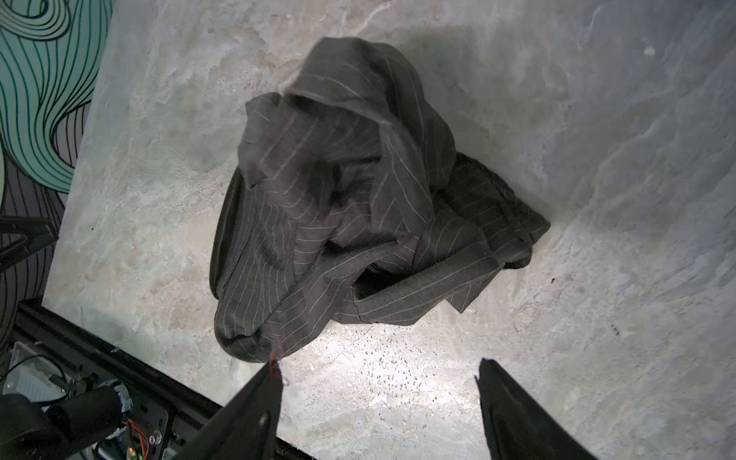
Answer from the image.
Looking through the camera, the point at column 418, row 398 is about 0.267 metres away.
The camera is separated from the point at column 448, row 196 by 0.251 metres.
The 3D distance between the point at column 156, row 99 and the point at column 448, row 196 comes to 0.491 metres.
Relative to the camera, the point at column 293, row 141 sits at a depth of 0.187 metres.
The photo places the point at column 237, row 26 at a depth of 0.386 metres.
Between the point at column 636, row 61 and the point at column 418, row 398, the distance is 0.370 metres.
Looking through the camera, the point at column 156, row 99 is about 0.422 metres away.
